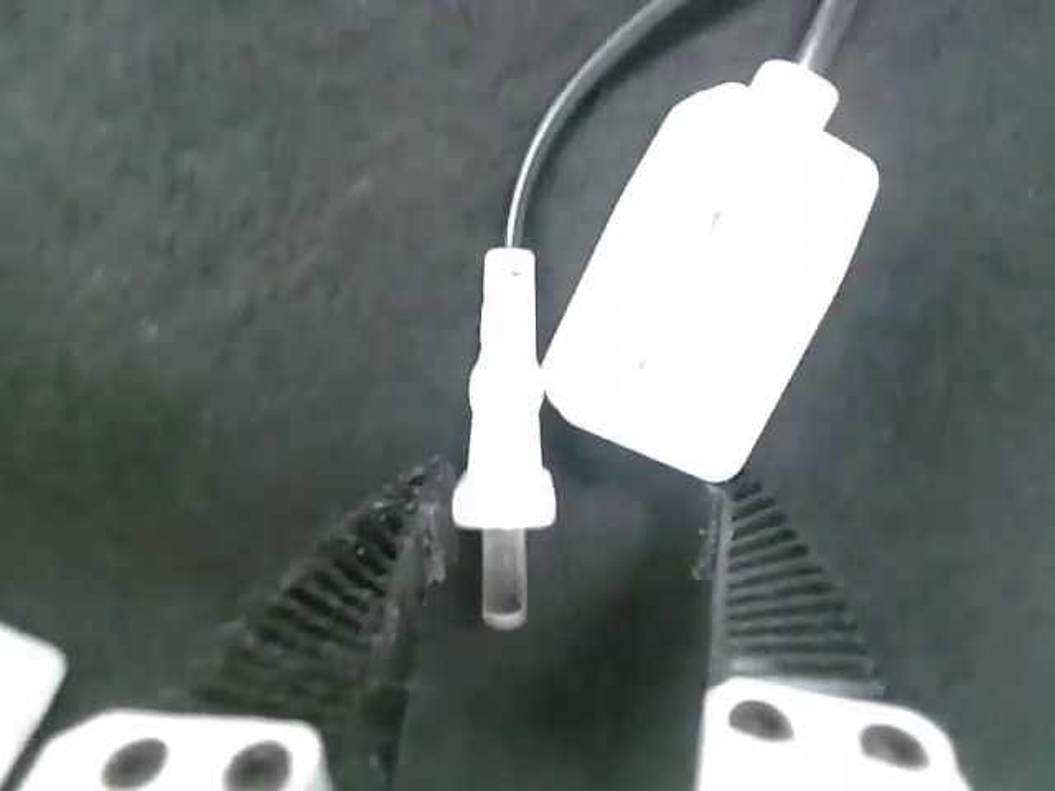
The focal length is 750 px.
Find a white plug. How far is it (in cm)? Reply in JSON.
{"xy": [503, 493], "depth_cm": 10.7}
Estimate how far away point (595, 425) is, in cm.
11.3
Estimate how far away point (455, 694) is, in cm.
13.6
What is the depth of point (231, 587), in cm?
12.8
